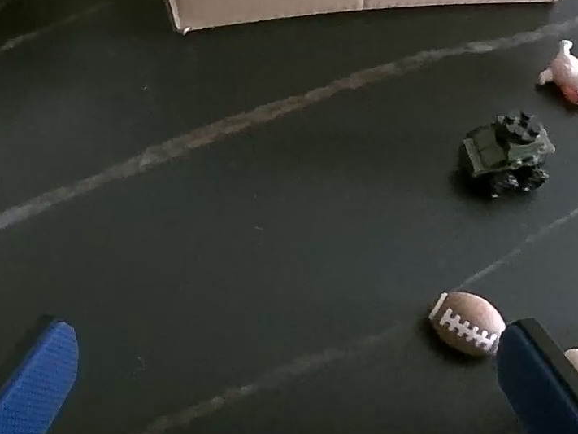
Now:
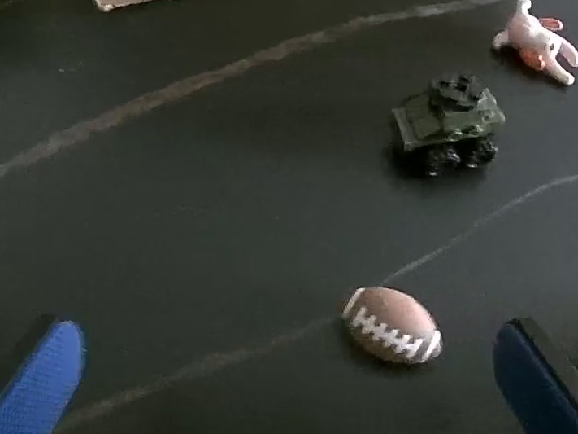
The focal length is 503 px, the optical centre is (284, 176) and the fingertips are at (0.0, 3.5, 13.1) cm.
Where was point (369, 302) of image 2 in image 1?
[454, 304]
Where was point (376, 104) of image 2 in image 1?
[443, 133]
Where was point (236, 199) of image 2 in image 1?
[325, 217]
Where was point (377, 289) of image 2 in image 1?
[457, 293]
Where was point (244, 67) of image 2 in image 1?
[324, 94]
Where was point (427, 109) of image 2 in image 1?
[494, 141]
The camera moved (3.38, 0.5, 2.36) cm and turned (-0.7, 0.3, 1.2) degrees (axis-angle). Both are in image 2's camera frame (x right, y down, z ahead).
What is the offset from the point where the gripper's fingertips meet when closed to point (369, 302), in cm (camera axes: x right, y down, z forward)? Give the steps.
In image 1: (454, 304)
Lens distortion: too large to triangulate
Estimated depth ≈ 13.9 cm
Right of the camera = (x - centre x) × depth / focal length = (369 - 284) × 13.9 / 503 = 2.3 cm
Down from the camera = (y - centre y) × depth / focal length = (302 - 176) × 13.9 / 503 = 3.5 cm
Offset = (right, down, depth) - fingertips = (2.3, 3.5, 13.9) - (0.0, 3.5, 13.1) = (2.3, 0.0, 0.8) cm
Is that point where the fingertips would close? maybe
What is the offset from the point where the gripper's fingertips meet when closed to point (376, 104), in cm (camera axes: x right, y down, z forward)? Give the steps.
In image 1: (443, 133)
Lens distortion: too large to triangulate
Estimated depth ≈ 19.8 cm
Right of the camera = (x - centre x) × depth / focal length = (376 - 284) × 19.8 / 503 = 3.6 cm
Down from the camera = (y - centre y) × depth / focal length = (104 - 176) × 19.8 / 503 = -2.8 cm
Offset = (right, down, depth) - fingertips = (3.6, -2.8, 19.8) - (0.0, 3.5, 13.1) = (3.6, -6.3, 6.7) cm
Is that point where the fingertips would close? no
